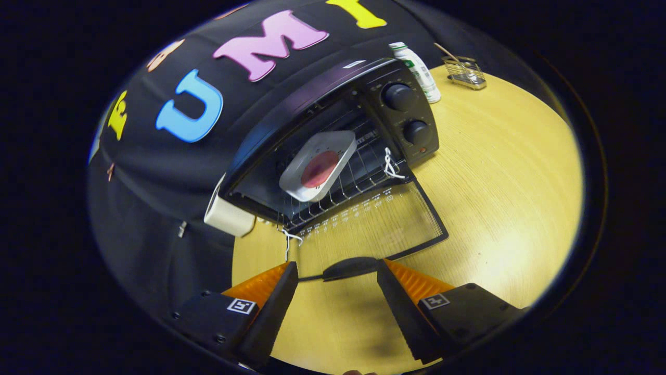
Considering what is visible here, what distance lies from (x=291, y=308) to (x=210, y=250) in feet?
2.132

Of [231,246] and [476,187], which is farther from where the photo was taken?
[231,246]

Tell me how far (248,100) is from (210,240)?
0.751 meters

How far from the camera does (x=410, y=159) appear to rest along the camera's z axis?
0.236 meters

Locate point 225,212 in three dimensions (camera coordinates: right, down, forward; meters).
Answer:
(-0.334, 0.061, 0.428)

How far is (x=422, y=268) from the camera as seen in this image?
7.28 inches

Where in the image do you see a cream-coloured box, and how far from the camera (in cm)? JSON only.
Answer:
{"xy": [227, 216], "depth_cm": 43.5}

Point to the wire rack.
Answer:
(358, 174)

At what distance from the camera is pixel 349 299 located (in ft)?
0.718

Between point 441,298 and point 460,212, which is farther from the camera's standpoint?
point 460,212

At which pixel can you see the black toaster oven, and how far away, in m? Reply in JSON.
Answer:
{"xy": [374, 80], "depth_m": 0.131}

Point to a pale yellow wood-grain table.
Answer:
(510, 172)

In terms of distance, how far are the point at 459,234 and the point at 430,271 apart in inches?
2.64

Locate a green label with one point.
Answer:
(418, 72)

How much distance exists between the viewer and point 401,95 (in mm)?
140

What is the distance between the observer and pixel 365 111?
166 millimetres

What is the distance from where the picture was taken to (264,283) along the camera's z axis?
0.100 m

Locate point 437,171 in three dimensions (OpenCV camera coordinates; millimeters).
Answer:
(162, -43, 241)

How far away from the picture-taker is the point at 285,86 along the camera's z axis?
0.472m

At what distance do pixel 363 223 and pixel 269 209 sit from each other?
0.173 metres

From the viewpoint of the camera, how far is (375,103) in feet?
0.506

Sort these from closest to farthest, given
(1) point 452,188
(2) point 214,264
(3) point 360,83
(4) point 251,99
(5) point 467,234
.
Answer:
(3) point 360,83 < (5) point 467,234 < (1) point 452,188 < (4) point 251,99 < (2) point 214,264
